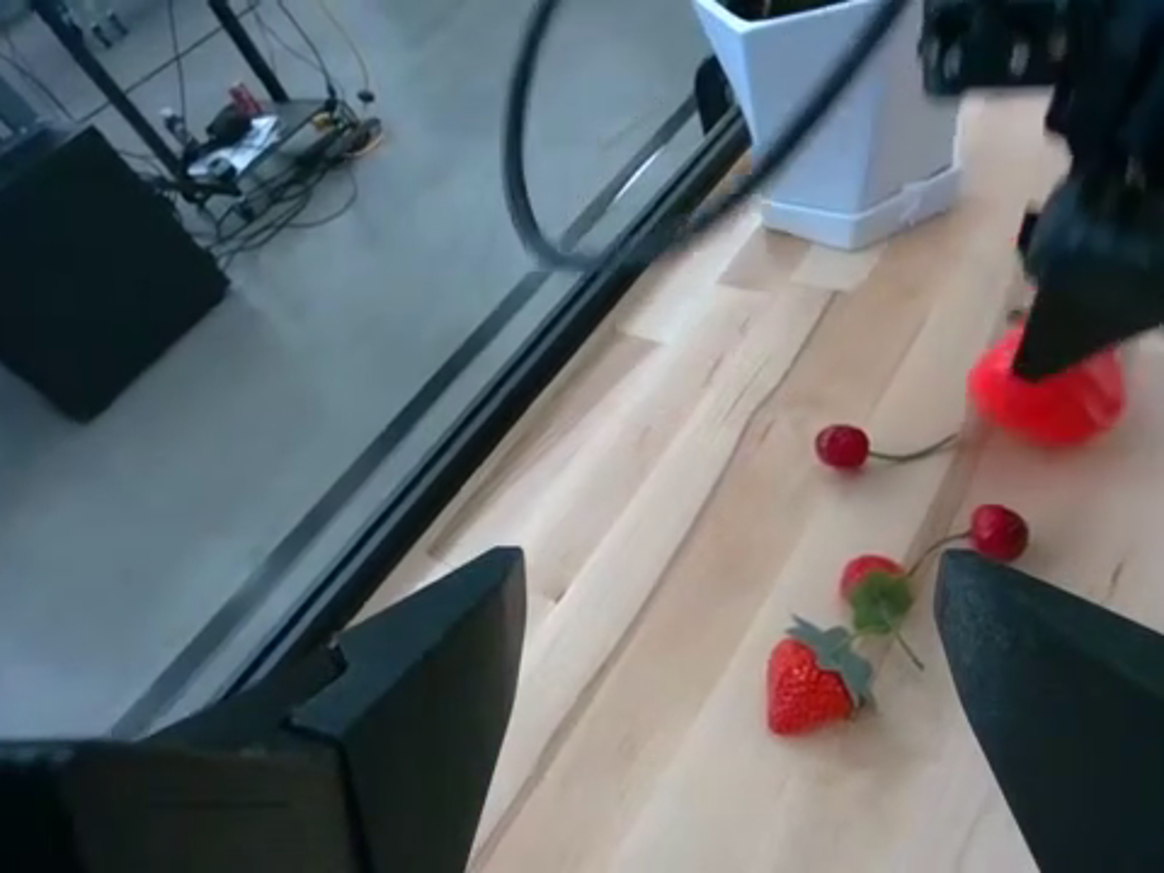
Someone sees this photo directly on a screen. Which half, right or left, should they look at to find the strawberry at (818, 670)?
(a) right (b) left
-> (a) right
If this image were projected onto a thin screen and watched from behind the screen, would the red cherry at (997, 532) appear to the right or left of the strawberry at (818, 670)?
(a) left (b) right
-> (a) left
